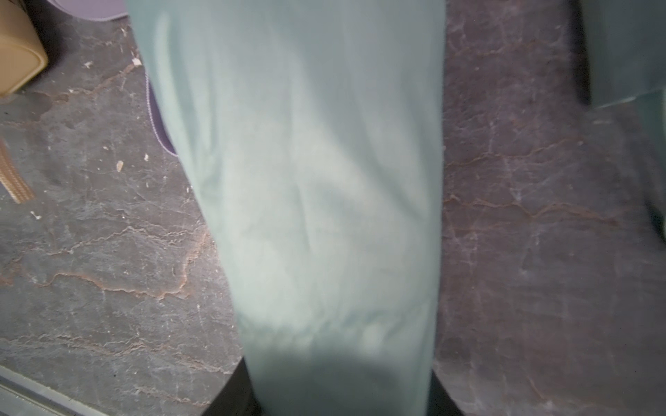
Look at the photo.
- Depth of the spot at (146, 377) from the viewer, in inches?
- ~5.8 inches
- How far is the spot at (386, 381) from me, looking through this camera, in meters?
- ~0.066 meters
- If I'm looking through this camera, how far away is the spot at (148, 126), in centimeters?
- ~12.9 centimeters
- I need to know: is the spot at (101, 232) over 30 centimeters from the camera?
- no
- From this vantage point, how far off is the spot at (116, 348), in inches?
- ~5.9 inches
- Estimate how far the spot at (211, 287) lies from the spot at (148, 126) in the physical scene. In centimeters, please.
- ~9.1 centimeters
